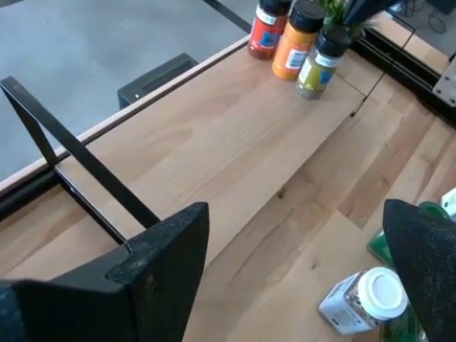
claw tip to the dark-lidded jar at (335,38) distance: 15 in
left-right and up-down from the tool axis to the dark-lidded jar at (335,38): right: 3 in and up: 2 in
